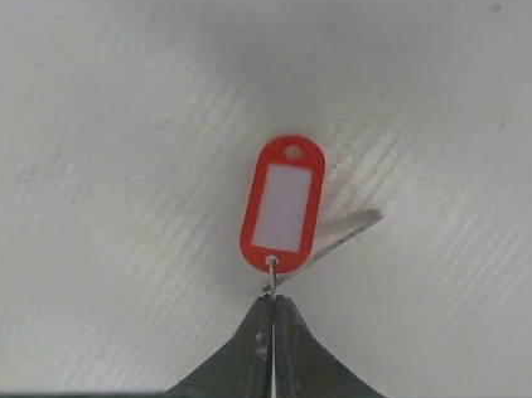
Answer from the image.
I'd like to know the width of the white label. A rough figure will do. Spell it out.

Fourteen millimetres.

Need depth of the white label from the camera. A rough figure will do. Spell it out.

One hundred fifty-seven millimetres.

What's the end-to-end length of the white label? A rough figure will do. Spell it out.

Twenty-seven millimetres.

